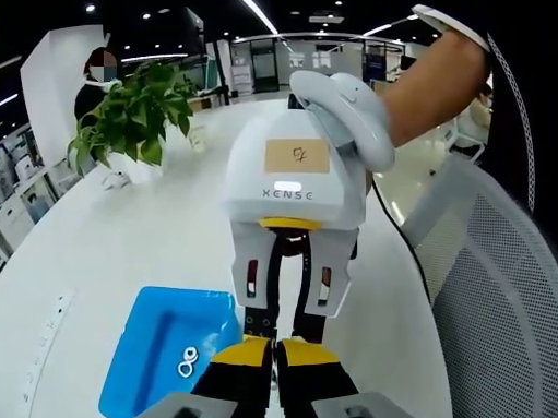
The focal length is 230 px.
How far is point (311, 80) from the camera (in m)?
0.088
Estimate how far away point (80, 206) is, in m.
0.567
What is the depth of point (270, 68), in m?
5.007
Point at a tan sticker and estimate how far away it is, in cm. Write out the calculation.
Position in the image: (296, 156)
Edges: (264, 156), (329, 156)
Apparent size = 329 − 264 = 65 px
Physical size ≈ 2.7 cm
Depth = focal length × physical size ÷ apparent size = 230 × 2.7 ÷ 65 = 9.6 cm
